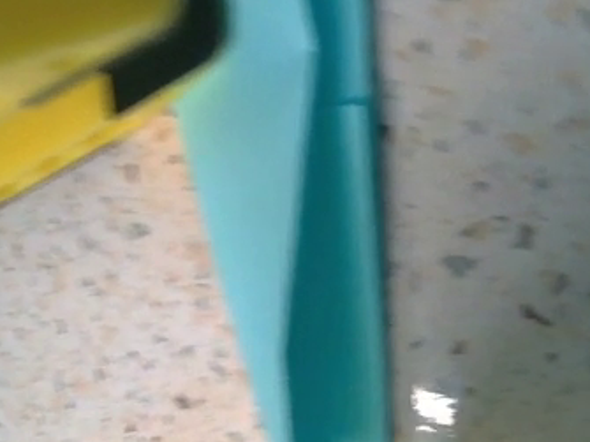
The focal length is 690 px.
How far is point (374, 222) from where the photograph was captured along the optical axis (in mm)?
102

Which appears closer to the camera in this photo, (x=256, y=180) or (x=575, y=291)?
(x=575, y=291)

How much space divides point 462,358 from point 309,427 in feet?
0.102

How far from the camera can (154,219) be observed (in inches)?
5.41

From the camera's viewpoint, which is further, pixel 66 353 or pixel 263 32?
pixel 66 353

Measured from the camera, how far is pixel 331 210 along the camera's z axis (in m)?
0.105

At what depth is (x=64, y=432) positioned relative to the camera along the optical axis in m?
0.177

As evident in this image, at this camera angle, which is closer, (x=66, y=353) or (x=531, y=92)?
(x=531, y=92)

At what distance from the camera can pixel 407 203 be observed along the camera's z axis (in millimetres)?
99

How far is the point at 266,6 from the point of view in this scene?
0.108 metres

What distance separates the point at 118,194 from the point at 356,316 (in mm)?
63

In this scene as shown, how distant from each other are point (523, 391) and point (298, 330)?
0.121ft

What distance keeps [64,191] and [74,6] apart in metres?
0.094

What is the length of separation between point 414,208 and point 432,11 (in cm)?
2.6

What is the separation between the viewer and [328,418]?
11.1cm

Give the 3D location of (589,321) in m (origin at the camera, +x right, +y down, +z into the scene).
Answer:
(0.036, 0.012, 0.085)

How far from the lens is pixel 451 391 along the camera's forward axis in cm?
9.9

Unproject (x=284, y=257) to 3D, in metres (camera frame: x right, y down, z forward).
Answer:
(-0.002, 0.006, 0.115)

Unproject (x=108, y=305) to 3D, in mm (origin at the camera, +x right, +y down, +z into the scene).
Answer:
(-42, 19, 153)

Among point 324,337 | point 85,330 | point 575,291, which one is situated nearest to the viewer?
point 575,291

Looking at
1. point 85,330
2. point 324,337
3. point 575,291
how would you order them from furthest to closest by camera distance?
1. point 85,330
2. point 324,337
3. point 575,291

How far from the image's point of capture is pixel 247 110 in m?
0.114
